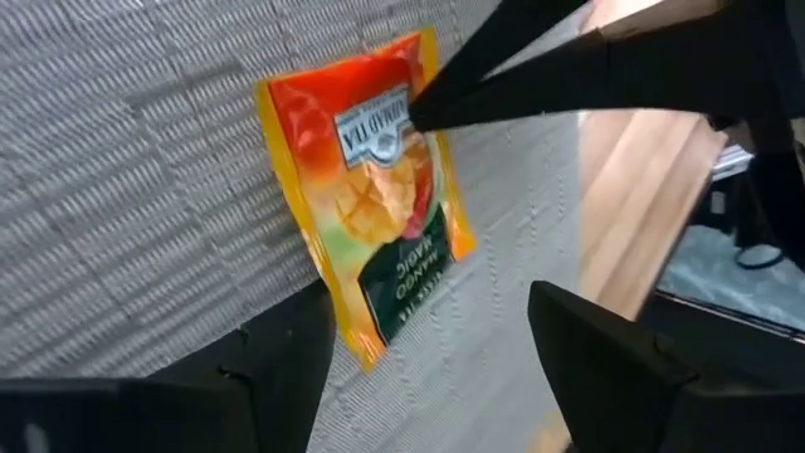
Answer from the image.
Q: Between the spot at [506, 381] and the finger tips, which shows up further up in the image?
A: In the image, the finger tips appear further up.
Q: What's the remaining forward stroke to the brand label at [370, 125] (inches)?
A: The brand label at [370, 125] is 0.6 in ahead.
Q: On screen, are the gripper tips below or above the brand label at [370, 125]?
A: The gripper tips appear below the brand label at [370, 125] in the photo.
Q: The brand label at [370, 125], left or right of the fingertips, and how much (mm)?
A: Around 19 mm to the left.
